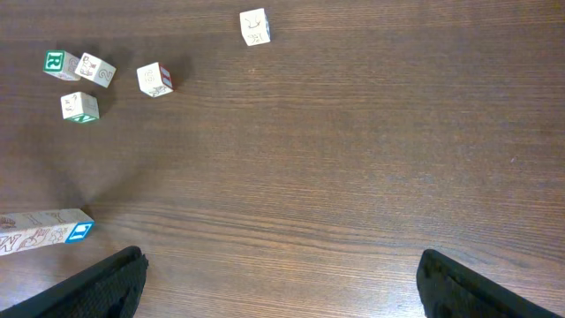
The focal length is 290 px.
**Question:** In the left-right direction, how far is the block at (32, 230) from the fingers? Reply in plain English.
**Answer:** 264 millimetres left, approximately.

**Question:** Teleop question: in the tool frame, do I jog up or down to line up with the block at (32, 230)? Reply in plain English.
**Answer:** It's down.

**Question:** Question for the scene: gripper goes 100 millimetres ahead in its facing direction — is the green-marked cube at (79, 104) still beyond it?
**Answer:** Yes

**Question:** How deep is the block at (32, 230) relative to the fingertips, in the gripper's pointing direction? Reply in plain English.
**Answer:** 168 millimetres along the approach axis.

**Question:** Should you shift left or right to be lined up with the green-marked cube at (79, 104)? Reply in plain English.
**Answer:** It's left for the green-marked cube at (79, 104).

